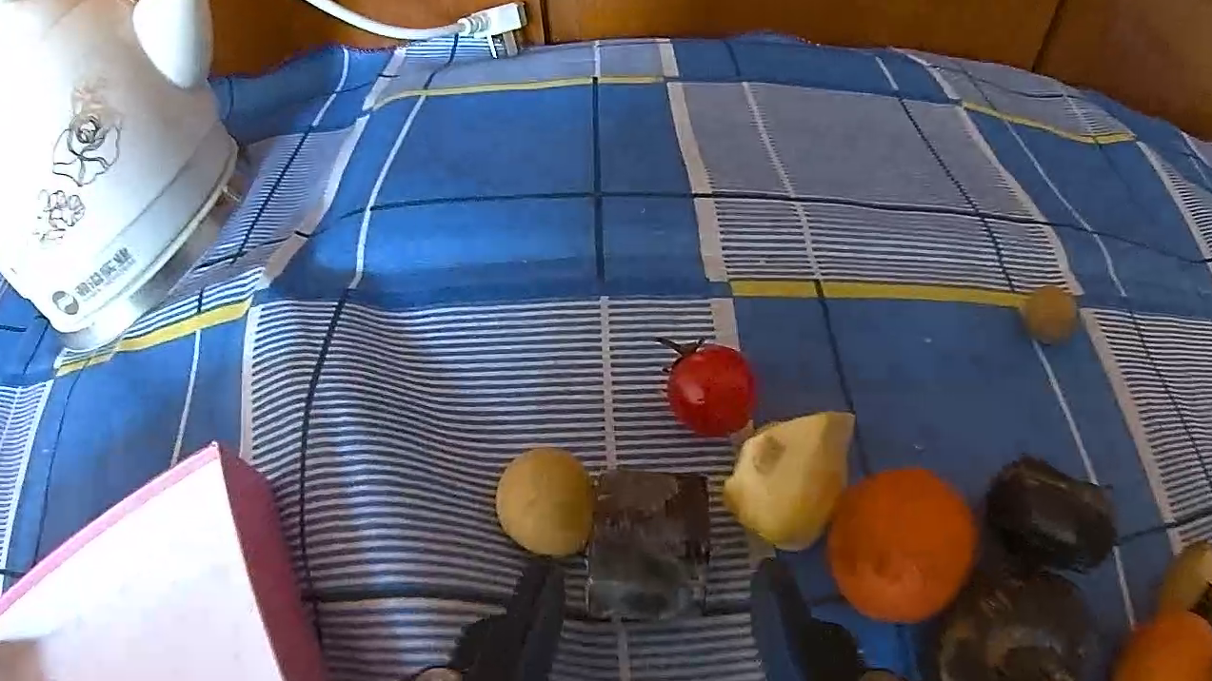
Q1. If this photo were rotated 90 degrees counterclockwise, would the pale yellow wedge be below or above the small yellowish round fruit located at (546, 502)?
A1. above

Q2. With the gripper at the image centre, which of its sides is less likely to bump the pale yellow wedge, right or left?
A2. left

